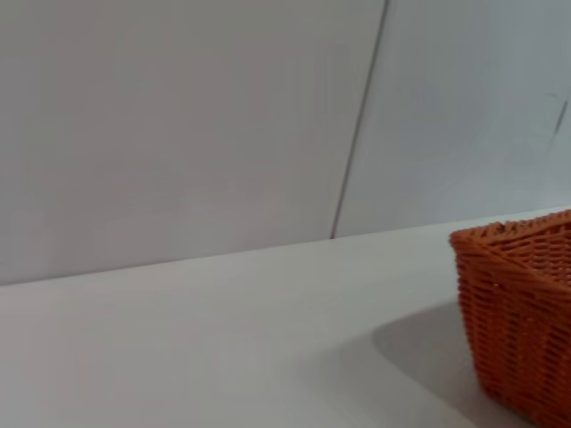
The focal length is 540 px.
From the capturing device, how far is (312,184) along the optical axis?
559 millimetres

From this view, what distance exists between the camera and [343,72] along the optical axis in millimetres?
514

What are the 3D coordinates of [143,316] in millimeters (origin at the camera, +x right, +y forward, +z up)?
(-106, 423, -78)

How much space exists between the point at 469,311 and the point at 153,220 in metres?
0.269

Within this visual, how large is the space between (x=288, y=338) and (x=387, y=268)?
0.189m

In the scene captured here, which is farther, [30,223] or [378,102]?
[378,102]

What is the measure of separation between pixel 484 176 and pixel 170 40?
46.6 centimetres

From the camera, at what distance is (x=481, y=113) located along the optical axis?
64.5 centimetres

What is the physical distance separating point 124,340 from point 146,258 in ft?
0.370

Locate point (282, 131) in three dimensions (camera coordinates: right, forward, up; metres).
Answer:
(0.003, 0.508, 0.080)

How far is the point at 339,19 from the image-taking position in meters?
0.484

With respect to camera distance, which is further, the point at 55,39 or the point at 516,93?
the point at 516,93

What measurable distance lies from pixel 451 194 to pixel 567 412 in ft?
1.279

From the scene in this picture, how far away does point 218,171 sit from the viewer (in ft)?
1.607

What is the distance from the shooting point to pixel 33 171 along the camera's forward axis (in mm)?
403

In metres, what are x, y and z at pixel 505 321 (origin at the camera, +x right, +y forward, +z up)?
(0.144, 0.351, -0.067)

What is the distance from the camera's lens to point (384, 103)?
1.836 feet

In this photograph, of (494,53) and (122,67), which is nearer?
(122,67)

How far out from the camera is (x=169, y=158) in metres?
0.457

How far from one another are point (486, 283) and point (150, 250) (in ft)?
0.935

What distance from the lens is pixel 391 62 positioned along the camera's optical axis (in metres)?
0.538
